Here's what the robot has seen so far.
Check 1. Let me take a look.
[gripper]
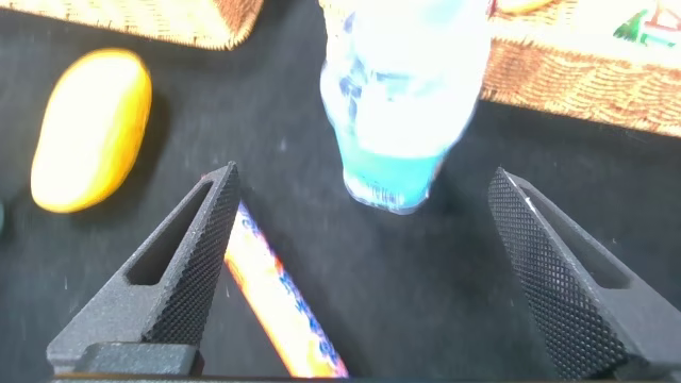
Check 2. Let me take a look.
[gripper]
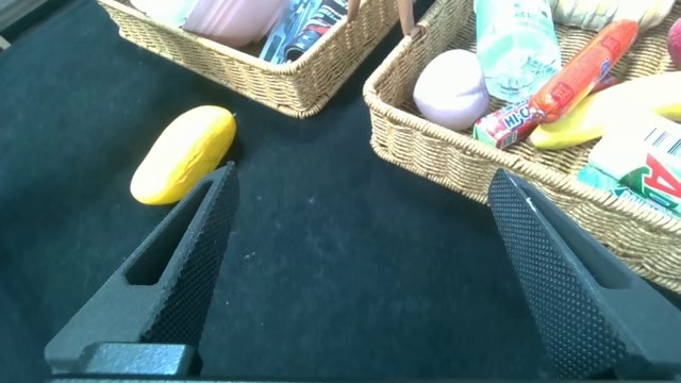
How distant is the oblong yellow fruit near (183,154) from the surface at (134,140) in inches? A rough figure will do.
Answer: 5 inches.
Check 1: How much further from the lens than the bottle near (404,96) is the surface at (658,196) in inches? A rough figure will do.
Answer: 4 inches.
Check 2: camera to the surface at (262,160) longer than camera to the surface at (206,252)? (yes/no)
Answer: Yes.
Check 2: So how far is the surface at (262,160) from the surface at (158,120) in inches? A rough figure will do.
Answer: 6 inches.
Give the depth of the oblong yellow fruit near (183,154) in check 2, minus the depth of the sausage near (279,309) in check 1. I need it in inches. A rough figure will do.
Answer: 5 inches.
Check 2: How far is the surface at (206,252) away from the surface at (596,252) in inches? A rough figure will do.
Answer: 4 inches.
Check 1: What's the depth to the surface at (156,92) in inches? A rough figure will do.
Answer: 11 inches.
